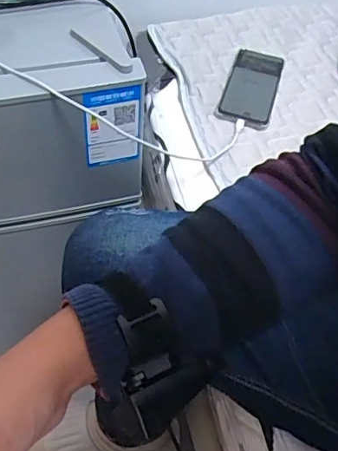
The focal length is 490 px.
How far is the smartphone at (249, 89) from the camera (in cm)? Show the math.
Edges: (267, 54), (245, 124)
Physical size parallel to the image plane ≈ 11.2 cm
Size in pixels = √((267 − 245)² + (124 − 54)²) = 73 px
Distance = focal length × physical size ÷ size in pixels = 490 × 11.2 ÷ 73 = 75.2 cm
